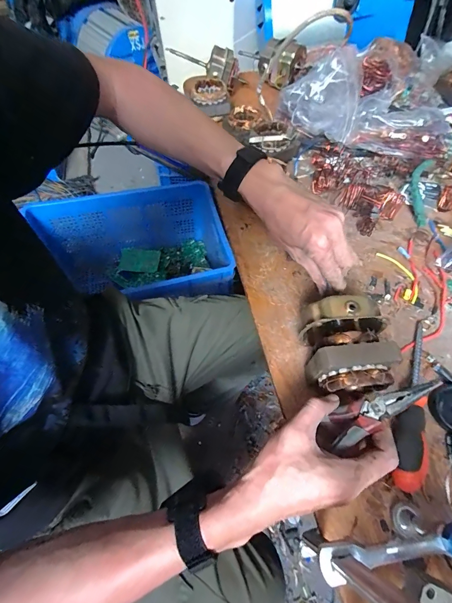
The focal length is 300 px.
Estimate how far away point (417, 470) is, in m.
0.331
